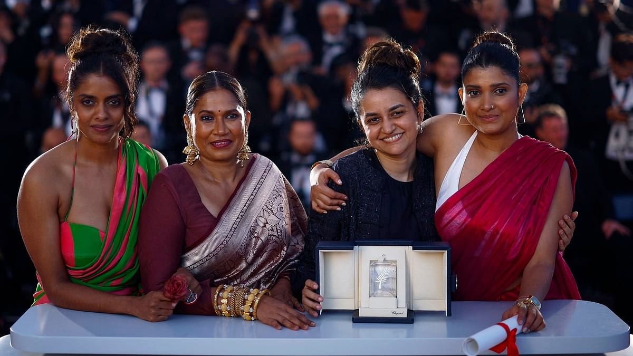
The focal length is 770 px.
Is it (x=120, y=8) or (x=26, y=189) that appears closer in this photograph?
(x=26, y=189)

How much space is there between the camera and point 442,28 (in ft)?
19.5

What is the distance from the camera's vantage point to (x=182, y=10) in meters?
6.09

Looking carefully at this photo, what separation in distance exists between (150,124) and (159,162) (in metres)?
2.80

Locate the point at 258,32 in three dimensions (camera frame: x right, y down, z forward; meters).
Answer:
(-0.45, -1.14, 6.05)

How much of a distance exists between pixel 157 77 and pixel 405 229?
3.49 m

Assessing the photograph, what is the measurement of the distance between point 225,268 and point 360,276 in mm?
591

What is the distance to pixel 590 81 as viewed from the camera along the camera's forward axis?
5516mm

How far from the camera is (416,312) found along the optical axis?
8.05 ft

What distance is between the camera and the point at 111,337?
2232 mm

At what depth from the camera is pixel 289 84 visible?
5871mm

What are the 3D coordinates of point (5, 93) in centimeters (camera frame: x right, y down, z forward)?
(-232, -63, 573)

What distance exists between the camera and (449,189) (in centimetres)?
285

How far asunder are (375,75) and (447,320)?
3.01ft

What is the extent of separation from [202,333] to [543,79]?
3988mm

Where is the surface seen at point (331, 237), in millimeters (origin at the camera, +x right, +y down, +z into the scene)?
(52, 210, 2736)

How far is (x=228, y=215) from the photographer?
2723mm

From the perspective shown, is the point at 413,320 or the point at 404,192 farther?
the point at 404,192

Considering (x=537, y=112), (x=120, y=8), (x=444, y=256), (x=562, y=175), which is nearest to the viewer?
(x=444, y=256)

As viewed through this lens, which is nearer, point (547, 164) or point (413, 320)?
point (413, 320)

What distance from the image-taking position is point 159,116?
5.79 m

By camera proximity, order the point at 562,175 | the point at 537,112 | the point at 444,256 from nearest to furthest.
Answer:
the point at 444,256 < the point at 562,175 < the point at 537,112

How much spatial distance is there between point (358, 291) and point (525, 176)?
2.66 feet
